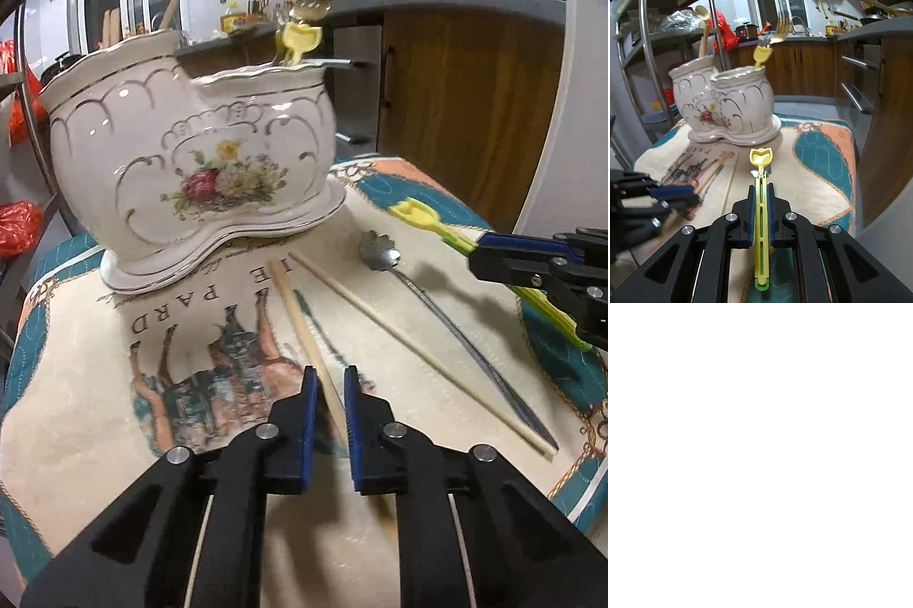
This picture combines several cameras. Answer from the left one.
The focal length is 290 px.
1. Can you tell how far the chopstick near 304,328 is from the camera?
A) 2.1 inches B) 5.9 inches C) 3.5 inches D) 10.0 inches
B)
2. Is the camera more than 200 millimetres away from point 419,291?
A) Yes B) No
B)
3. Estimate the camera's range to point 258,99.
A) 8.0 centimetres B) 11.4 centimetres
B)
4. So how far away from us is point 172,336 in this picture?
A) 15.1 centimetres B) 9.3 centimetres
A)
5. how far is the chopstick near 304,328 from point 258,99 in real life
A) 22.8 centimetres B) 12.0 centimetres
B)
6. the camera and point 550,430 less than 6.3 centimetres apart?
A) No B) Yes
A)
